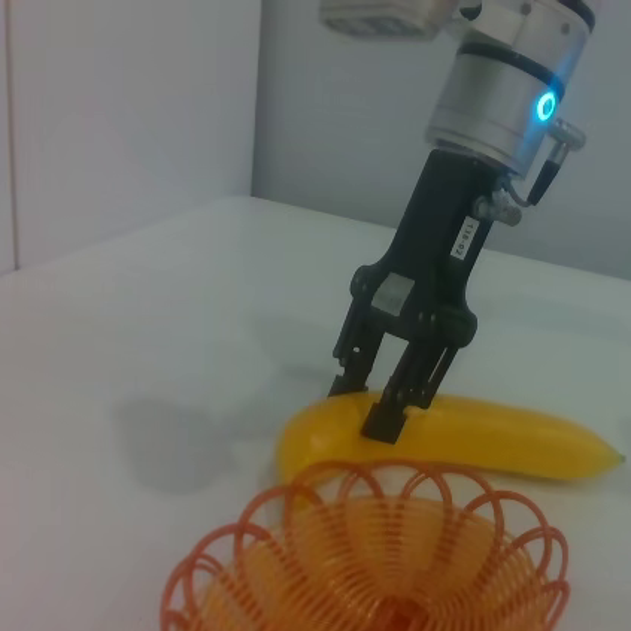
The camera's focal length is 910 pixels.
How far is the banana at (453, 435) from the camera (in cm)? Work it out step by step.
True size ≈ 18.8 cm
Endpoints: (279, 437), (598, 435)
Size in the image = √((598 − 279)² + (437 − 435)²) = 319 px
Depth = focal length × true size ÷ size in the image = 910 × 18.8 ÷ 319 = 53.6 cm
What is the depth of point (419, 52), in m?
0.977
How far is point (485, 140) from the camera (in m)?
0.459
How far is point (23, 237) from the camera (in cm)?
73.6
